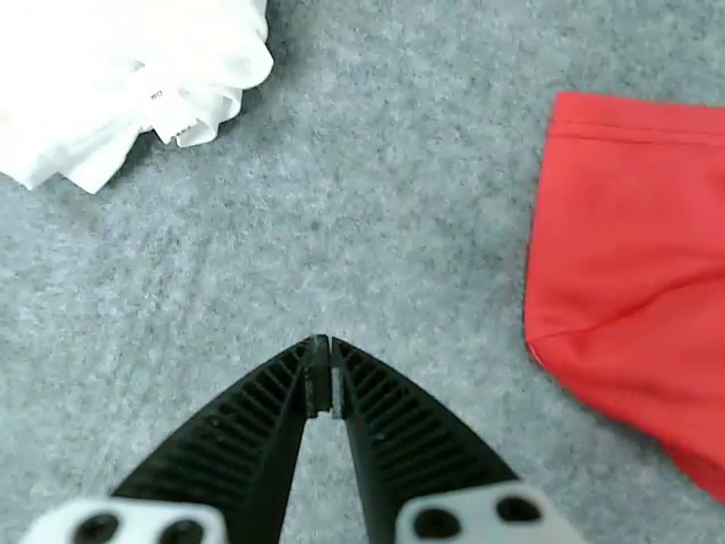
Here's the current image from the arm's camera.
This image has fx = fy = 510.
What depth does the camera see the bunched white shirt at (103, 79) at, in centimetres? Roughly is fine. about 17cm
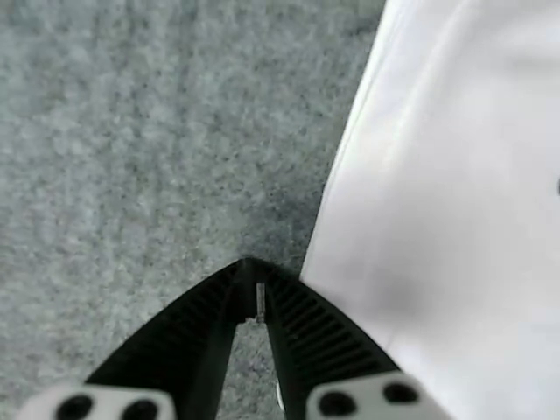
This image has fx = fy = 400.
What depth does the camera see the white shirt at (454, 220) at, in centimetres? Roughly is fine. about 11cm
